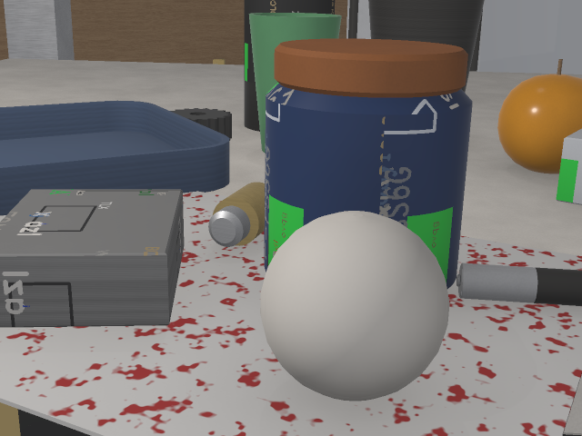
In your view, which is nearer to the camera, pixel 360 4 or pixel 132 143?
pixel 132 143

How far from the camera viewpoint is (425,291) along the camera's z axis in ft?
0.68

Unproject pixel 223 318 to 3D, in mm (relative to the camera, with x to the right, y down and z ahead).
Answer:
(-25, 38, 284)

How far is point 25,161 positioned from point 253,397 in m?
0.34

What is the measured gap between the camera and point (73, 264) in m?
0.27

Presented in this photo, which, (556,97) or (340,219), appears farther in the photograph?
(556,97)

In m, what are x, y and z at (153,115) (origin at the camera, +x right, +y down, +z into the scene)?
(-0.107, -0.080, 0.588)

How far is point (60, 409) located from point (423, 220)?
0.14 metres

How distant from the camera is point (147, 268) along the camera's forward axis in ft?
0.88

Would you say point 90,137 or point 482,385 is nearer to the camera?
point 482,385

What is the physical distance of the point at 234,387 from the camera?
236 mm

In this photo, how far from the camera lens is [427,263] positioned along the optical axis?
21.4 centimetres

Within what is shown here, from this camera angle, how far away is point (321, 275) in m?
0.20

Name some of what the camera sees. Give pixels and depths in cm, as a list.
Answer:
- box (91, 258): 26.6 cm
- ball (355, 305): 20.1 cm

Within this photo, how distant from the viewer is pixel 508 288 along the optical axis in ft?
0.97

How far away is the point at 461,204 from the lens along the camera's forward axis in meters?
0.30

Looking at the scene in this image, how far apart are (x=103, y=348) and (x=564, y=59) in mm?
3228

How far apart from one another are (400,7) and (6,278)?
37.5cm
